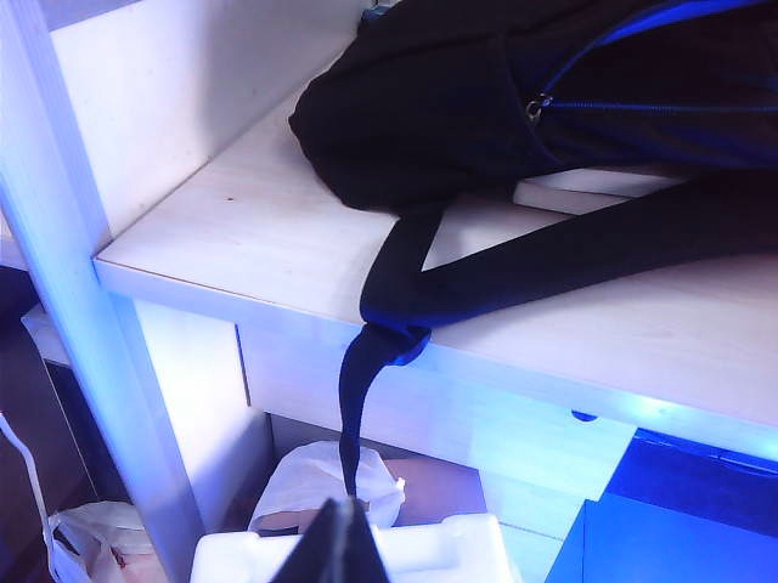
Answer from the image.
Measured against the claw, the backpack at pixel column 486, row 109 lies right.
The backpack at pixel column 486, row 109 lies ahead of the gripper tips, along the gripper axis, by 10 inches.
